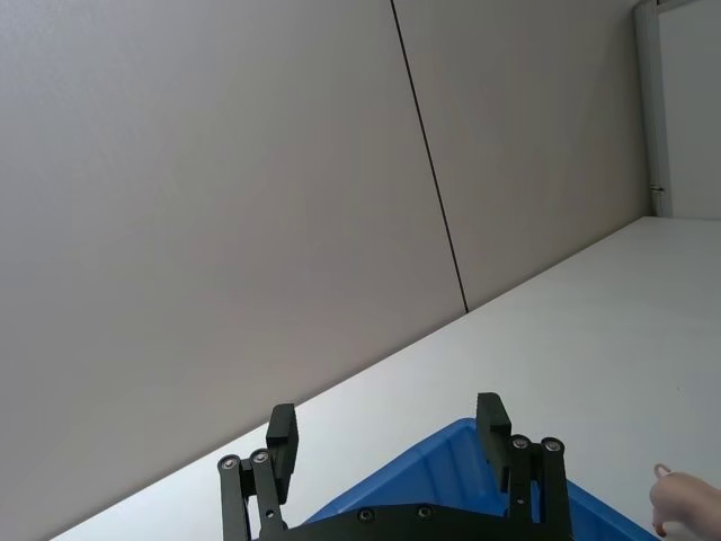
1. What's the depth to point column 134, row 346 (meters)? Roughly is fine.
~0.48 m.
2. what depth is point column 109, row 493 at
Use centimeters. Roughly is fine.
~49 cm.
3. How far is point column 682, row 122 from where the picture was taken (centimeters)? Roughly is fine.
~70 cm.
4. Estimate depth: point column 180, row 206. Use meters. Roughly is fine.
~0.48 m.
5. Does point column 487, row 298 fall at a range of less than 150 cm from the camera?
Yes.
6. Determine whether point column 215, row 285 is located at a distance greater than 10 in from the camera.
Yes.
